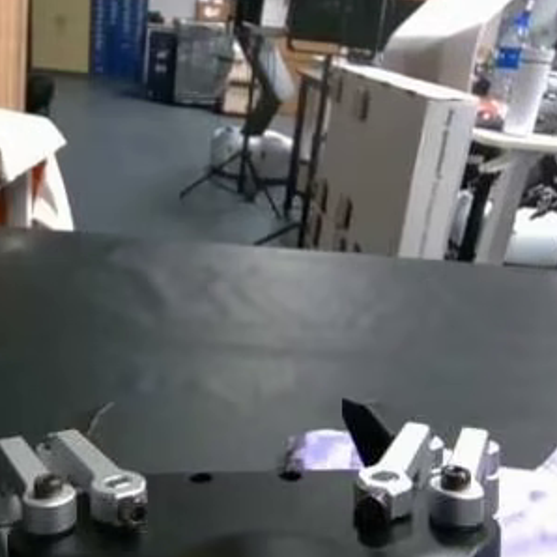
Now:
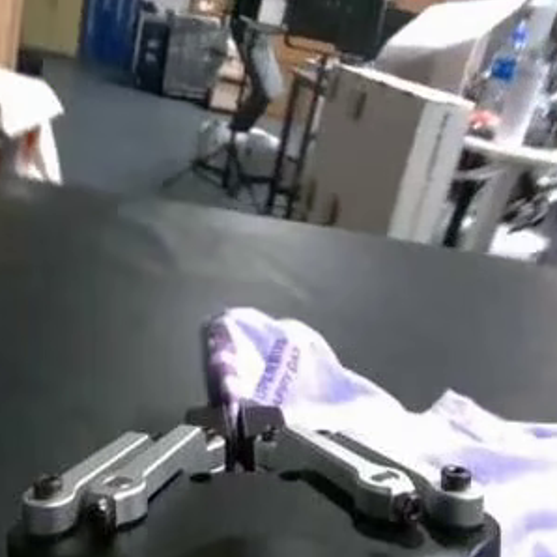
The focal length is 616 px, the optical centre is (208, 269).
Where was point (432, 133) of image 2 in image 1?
[438, 131]
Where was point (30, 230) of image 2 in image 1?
[24, 287]
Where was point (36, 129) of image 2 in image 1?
[42, 164]
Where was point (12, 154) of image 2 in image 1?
[22, 190]
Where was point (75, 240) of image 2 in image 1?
[68, 293]
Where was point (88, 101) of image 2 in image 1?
[101, 119]
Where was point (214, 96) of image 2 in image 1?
[225, 100]
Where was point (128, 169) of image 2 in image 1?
[144, 183]
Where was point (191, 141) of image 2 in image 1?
[205, 148]
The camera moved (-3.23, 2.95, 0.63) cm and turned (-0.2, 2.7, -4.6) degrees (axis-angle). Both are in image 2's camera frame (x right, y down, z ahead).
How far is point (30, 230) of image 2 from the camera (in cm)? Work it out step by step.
Same point in image 1: (24, 287)
Lens distortion: small
Corrected for the turn = (24, 287) rotated by (0.2, -2.7, 4.6) degrees = (-9, 269)
Disparity in x = -9 − 30 = -39 px
Pixels from centre = -9 − 208 = -217 px
Depth = (focal length × move right − pixels from centre × move ahead) ÷ disparity = (616 × (-3.23) − (-217) × 0.63) ÷ (-39) = (-1989.68 − (-136.71)) ÷ (-39) = -1852.97 ÷ (-39) = 47.5 cm
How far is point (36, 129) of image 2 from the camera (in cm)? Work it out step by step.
Same point in image 1: (42, 164)
Lens distortion: small
Corrected for the turn = (42, 164) rotated by (0.2, -2.7, 4.6) degrees = (20, 146)
Disparity in y = 146 − 129 = 17 px
Pixels from centre = 146 − 269 = -123 px
Depth = (focal length × move down − pixels from centre × move ahead) ÷ disparity = (616 × 2.95 − (-123) × 0.63) ÷ 17 = (1817.2 − (-77.49)) ÷ 17 = 1894.69 ÷ 17 = 111.5 cm
